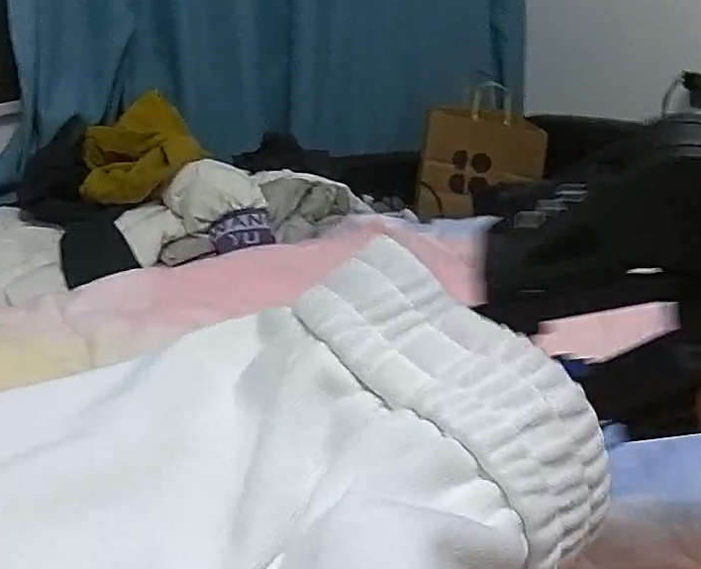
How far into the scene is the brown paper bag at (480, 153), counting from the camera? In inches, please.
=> 69.4 inches
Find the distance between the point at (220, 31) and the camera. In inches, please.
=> 67.1 inches
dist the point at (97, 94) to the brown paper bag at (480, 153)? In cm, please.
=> 88.3 centimeters
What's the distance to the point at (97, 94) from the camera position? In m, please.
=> 1.526 meters
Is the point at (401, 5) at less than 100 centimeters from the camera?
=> no
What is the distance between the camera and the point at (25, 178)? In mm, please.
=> 1325 millimeters
